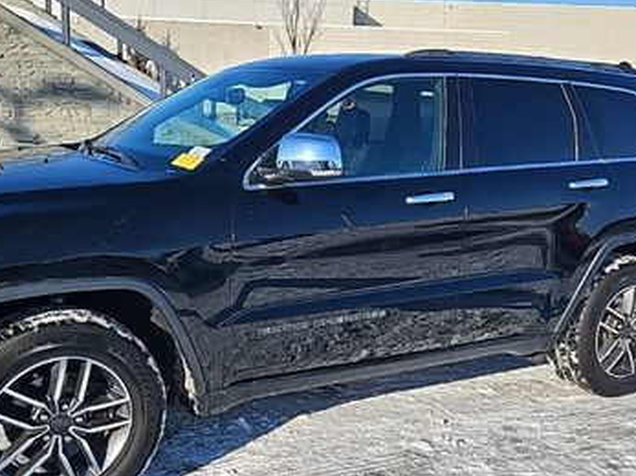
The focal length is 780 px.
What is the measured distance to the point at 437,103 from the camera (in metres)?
3.95

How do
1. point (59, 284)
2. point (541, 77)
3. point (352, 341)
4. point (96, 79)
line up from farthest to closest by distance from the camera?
point (96, 79), point (541, 77), point (352, 341), point (59, 284)

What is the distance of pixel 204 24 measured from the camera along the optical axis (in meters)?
38.7

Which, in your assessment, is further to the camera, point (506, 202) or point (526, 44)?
point (526, 44)

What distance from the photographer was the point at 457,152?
3.92m

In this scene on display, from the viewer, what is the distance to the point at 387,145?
3818 millimetres

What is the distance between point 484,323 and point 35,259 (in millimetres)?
2274

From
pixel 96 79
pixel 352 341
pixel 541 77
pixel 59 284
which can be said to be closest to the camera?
pixel 59 284

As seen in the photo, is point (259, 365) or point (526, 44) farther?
point (526, 44)

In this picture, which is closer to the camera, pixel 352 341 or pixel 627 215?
pixel 352 341

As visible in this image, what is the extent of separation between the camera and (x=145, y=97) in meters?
11.6

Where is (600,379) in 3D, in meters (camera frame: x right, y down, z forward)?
(1.62, 0.82, 4.52)

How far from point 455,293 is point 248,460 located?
4.23 ft

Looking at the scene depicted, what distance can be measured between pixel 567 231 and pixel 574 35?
43.5 m

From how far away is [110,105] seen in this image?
11469mm

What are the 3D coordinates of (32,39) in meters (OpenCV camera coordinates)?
(-4.00, -2.78, 10.95)

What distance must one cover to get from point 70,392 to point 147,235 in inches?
27.5

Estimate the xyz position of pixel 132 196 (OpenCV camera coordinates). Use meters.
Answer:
(-0.74, -0.16, 3.10)

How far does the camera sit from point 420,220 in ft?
12.2

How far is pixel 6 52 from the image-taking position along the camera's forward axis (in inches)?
428

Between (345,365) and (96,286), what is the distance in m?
1.26

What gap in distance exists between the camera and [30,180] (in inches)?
125

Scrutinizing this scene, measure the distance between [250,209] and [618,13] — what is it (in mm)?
45706
